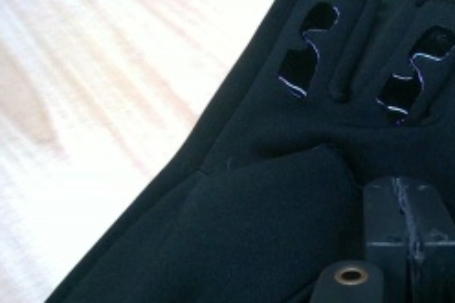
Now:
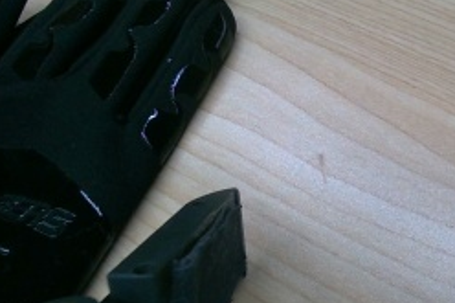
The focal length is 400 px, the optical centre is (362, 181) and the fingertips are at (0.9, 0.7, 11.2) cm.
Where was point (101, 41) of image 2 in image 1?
out of view
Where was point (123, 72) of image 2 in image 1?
out of view
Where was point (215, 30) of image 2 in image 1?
out of view
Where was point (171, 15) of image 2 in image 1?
out of view
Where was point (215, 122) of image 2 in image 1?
out of view
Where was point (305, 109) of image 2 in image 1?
out of view
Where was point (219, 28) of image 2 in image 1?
out of view
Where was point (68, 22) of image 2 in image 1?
[432, 55]
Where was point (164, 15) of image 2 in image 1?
out of view
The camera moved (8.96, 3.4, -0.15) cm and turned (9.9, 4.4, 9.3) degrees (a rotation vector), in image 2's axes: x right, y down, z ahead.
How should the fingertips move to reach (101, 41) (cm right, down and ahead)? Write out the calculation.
Match in image 1: out of view, so can't triangulate
Estimated depth ≈ 12.3 cm
Right of the camera = (x - centre x) * depth / focal length = (101 - 362) * 12.3 / 400 = -8.0 cm
Down from the camera = (y - centre y) * depth / focal length = (41 - 181) * 12.3 / 400 = -4.3 cm
From the fingertips = (right, down, depth) - fingertips = (-8.0, -4.3, 12.3) - (0.9, 0.7, 11.2) = (-8.9, -5.0, 1.1) cm
Is that point where the fingertips would close? no
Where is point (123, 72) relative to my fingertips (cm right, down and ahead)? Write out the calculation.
Match in image 1: out of view, so can't triangulate
Estimated depth ≈ 11.8 cm
Right of the camera = (x - centre x) * depth / focal length = (123 - 362) * 11.8 / 400 = -7.1 cm
Down from the camera = (y - centre y) * depth / focal length = (72 - 181) * 11.8 / 400 = -3.2 cm
From the fingertips = (right, down, depth) - fingertips = (-7.1, -3.2, 11.8) - (0.9, 0.7, 11.2) = (-8.0, -3.9, 0.6) cm
Is that point where the fingertips would close? no
